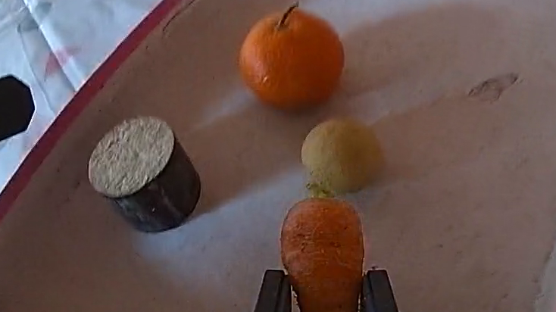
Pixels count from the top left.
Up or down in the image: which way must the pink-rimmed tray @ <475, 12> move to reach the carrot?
down
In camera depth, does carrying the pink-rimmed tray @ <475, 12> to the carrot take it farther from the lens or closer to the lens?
closer
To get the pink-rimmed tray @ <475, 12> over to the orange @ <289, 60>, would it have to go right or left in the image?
left
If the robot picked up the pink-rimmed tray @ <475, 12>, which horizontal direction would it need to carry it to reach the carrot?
left
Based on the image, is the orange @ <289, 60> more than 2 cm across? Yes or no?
yes
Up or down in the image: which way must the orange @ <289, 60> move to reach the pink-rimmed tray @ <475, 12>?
up
